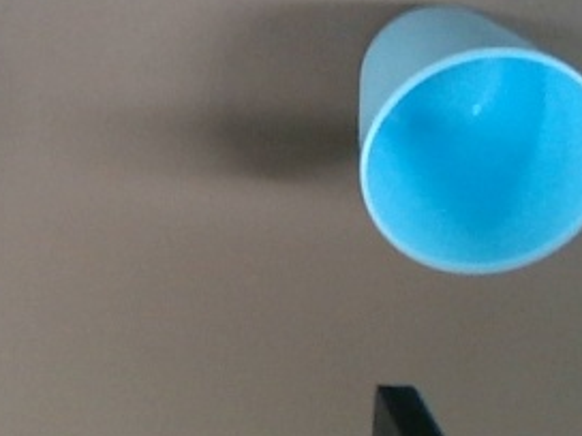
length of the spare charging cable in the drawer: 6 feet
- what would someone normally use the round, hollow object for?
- it's normally used for holding a drink.
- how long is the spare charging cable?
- 6 feet
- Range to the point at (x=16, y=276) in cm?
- ~38 cm
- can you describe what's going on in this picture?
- a light blue cup is at the upper right on a plain brownish-grey surface, with its open end facing the camera. there's a soft shadow to its left, and a dark tip, probably part of the gripper, pokes in at the bottom edge. the rest of the surface is empty.
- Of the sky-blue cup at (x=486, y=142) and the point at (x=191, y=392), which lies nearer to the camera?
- the sky-blue cup at (x=486, y=142)
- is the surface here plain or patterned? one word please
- plain
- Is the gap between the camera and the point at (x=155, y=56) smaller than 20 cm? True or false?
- false
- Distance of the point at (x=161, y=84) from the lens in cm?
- ~33 cm
